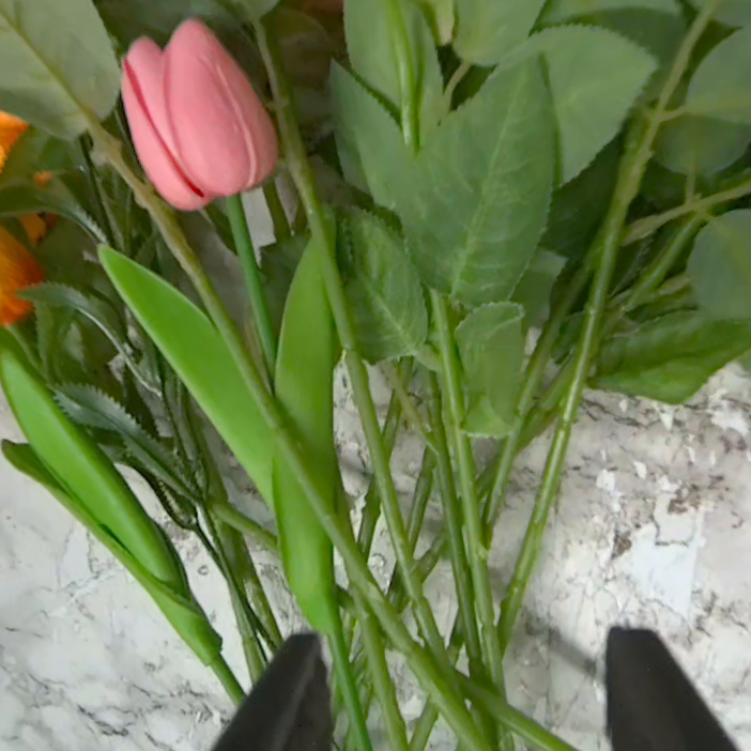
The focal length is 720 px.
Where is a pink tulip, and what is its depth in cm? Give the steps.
Pixel: (196, 112)
Endpoints: (132, 139), (253, 91)
Size in the image = √((253 − 132)² + (139 − 91)²) = 130 px
True size ≈ 3.2 cm
Depth = focal length × true size ÷ size in the image = 720 × 3.2 ÷ 130 = 17.7 cm
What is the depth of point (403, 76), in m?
0.195
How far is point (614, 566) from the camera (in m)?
0.215
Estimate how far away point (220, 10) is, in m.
0.203
